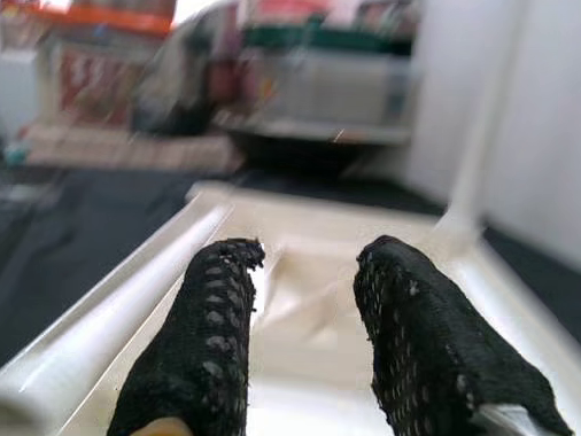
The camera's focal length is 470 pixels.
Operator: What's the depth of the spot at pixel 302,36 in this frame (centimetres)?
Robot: About 82.3 cm.
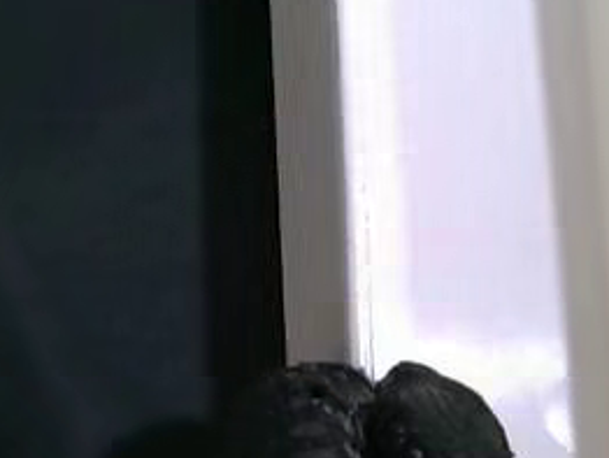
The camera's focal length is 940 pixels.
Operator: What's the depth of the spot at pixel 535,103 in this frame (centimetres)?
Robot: About 17.3 cm.
